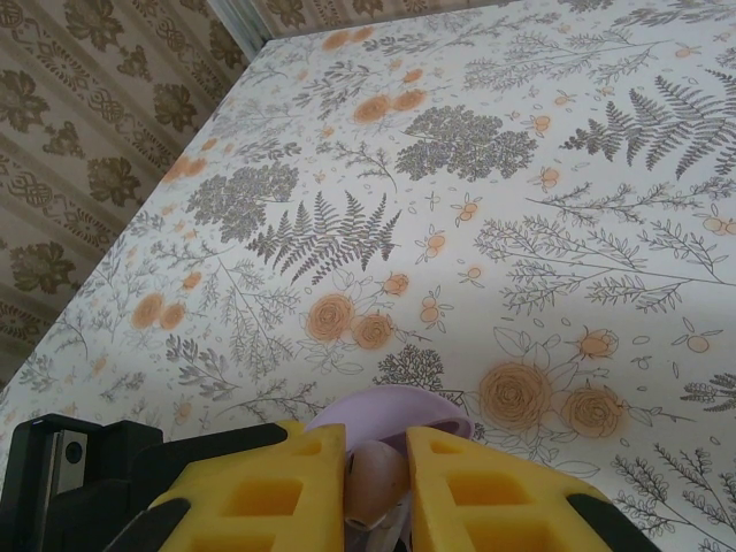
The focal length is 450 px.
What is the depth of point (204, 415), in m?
0.345
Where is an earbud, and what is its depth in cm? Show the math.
Location: (375, 477)
Endpoints: (377, 441), (377, 522)
Size in the image = 522 - 441 = 81 px
Real size ~ 1.6 cm
Depth = focal length * real size / size in the image = 450 * 1.6 / 81 = 8.9 cm
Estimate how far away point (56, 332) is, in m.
0.494
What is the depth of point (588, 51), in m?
0.379
